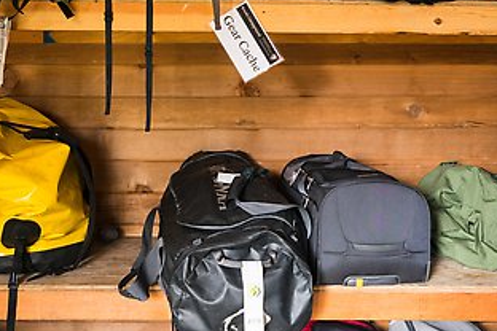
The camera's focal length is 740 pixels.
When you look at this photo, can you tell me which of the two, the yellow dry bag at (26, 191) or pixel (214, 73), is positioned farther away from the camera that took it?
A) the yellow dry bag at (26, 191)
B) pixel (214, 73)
B
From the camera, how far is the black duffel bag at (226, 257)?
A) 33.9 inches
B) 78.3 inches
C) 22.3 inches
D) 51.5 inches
B
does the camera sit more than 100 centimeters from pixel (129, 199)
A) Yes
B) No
A
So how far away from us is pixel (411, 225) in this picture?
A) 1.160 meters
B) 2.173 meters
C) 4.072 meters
B
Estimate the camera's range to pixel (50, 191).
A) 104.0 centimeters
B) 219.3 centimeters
B
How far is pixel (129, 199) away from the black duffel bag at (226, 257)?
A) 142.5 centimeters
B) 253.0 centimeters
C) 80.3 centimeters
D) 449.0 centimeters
C
